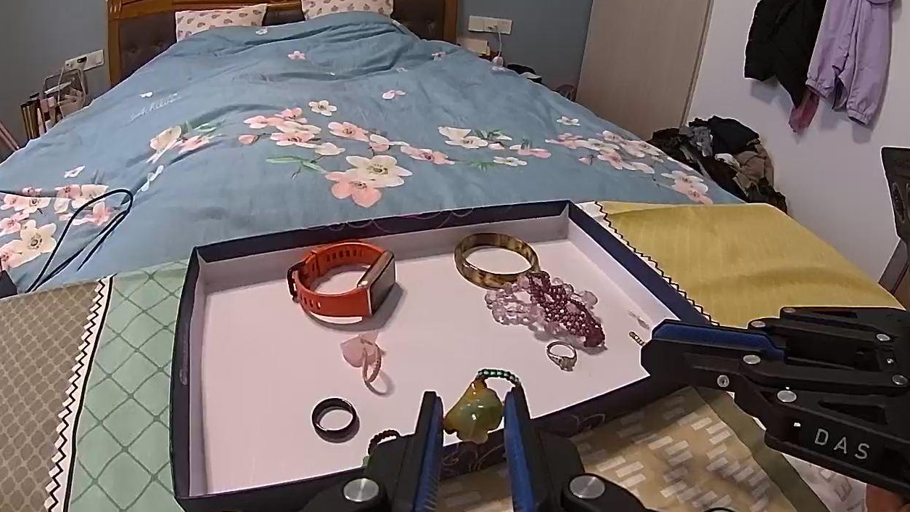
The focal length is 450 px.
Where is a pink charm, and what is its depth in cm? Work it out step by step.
Pixel: (363, 354)
Endpoints: (356, 336), (374, 379)
Span in the image = √((374 − 356)² + (379 − 336)²) = 47 px
Actual span ≈ 2.5 cm
Depth = focal length × actual span ÷ span in the image = 450 × 2.5 ÷ 47 = 23.9 cm
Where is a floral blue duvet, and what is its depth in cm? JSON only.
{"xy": [339, 118], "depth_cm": 80.8}
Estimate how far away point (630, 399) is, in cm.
21.7
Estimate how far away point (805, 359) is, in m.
0.155
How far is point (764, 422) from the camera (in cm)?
12.2
